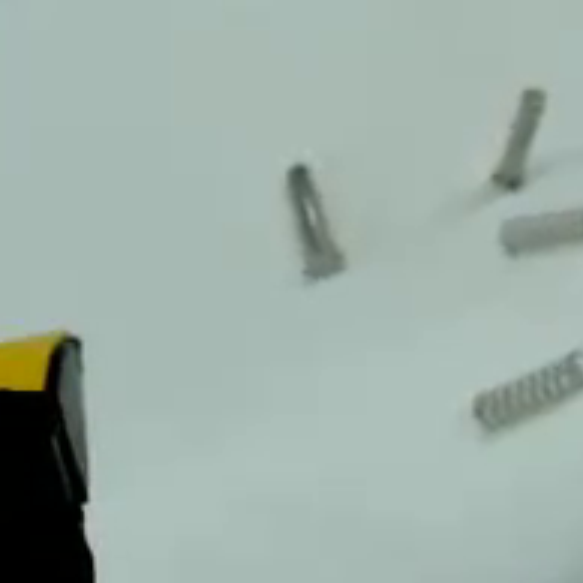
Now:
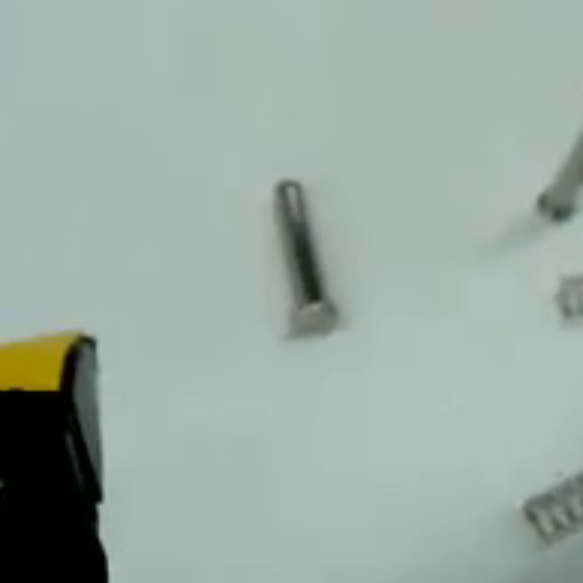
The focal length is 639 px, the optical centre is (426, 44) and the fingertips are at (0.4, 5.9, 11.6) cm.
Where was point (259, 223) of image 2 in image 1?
[274, 200]
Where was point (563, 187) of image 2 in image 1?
[511, 163]
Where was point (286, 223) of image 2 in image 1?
[297, 197]
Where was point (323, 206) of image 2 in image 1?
[327, 180]
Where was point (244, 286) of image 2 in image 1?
[260, 250]
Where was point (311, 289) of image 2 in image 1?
[317, 245]
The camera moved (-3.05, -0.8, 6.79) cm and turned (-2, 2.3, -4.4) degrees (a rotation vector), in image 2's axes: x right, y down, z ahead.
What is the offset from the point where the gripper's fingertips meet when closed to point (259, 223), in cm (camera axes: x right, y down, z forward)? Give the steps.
Same point in image 1: (274, 200)
Lens distortion: noticeable, but triangulation still works here
Without the rotation = (274, 200) rotated by (2, -2.3, 4.4) degrees = (237, 165)
Disparity in y = 165 - 223 = -58 px
Pixels from centre = 165 - 44 = 121 px
Depth = (focal length * move down - pixels from centre * move ahead) / disparity = (639 * (-0.8) - 121 * 6.79) / (-58) = (-511.2 - 821.59) / (-58) = -1332.79 / (-58) = 23.0 cm
Right of the camera ≈ -6.3 cm
Down from the camera ≈ 6.8 cm
From the fingertips = (right, down, depth) - fingertips = (-6.3, 6.8, 23.0) - (0.4, 5.9, 11.6) = (-6.7, 0.9, 11.4) cm
Between the fingers? no
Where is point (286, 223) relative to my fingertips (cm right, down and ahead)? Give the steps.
Same point in image 1: (297, 197)
Lens distortion: small
Without the rotation = (297, 197) rotated by (2, -2.3, 4.4) degrees = (261, 164)
Disparity in y = 164 - 223 = -59 px
Pixels from centre = 164 - 44 = 120 px
Depth = (focal length * move down - pixels from centre * move ahead) / disparity = (639 * (-0.8) - 120 * 6.79) / (-59) = (-511.2 - 814.8) / (-59) = -1326 / (-59) = 22.5 cm
Right of the camera ≈ -5.1 cm
Down from the camera ≈ 6.6 cm
From the fingertips = (right, down, depth) - fingertips = (-5.1, 6.6, 22.5) - (0.4, 5.9, 11.6) = (-5.5, 0.7, 10.9) cm
Between the fingers? no
